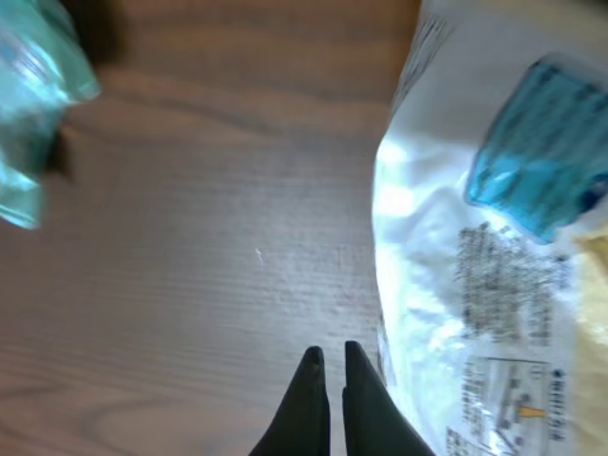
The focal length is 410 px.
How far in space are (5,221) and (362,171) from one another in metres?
0.21

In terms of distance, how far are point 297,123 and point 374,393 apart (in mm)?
142

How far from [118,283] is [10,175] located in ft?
0.27

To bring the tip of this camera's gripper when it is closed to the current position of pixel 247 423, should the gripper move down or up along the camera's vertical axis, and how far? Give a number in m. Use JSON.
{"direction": "down", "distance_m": 0.097}

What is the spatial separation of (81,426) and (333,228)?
0.26m

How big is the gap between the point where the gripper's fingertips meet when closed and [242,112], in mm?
135

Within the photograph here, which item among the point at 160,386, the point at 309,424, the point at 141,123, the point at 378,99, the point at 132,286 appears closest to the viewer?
the point at 309,424

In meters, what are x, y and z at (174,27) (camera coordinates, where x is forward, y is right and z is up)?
(0.183, -0.057, 0.089)

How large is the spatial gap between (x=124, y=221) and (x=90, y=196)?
0.02 m

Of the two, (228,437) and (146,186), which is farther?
(228,437)

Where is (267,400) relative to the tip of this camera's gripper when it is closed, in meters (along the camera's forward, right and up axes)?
(0.171, -0.027, -0.077)

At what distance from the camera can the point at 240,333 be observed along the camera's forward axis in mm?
247

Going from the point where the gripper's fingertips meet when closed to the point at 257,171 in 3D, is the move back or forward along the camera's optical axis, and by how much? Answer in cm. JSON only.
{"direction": "forward", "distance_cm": 10.8}

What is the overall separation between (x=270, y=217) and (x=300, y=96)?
62 millimetres

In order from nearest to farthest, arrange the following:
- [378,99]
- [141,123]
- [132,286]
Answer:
[378,99], [141,123], [132,286]

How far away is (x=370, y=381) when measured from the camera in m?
0.07

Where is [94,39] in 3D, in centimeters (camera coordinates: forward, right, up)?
(19.3, -9.7, 8.7)

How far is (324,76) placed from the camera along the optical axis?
17.8 cm

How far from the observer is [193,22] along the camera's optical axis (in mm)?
180

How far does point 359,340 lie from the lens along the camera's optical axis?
0.759 feet

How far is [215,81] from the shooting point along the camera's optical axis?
189 mm

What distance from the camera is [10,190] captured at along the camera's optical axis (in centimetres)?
20.1

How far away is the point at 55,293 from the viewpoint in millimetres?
264

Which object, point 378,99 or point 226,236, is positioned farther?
point 226,236

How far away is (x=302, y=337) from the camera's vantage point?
23.9cm

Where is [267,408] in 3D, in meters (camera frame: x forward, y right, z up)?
(0.268, -0.023, -0.117)

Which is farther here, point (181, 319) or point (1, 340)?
point (1, 340)
